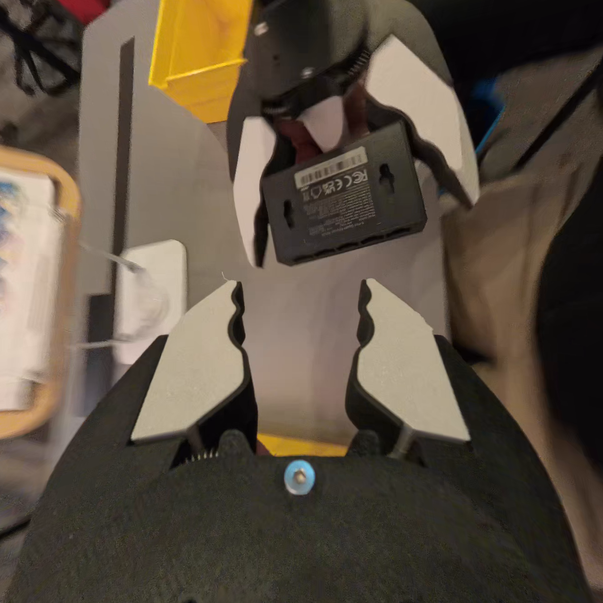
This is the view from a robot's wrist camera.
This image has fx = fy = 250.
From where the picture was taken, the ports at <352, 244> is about 14 centimetres away.
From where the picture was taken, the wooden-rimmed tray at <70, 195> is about 33 centimetres away.
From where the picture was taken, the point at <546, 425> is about 25 centimetres away.
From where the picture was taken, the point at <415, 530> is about 4 centimetres away.
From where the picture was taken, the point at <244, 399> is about 7 centimetres away.
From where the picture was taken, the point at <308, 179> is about 14 centimetres away.
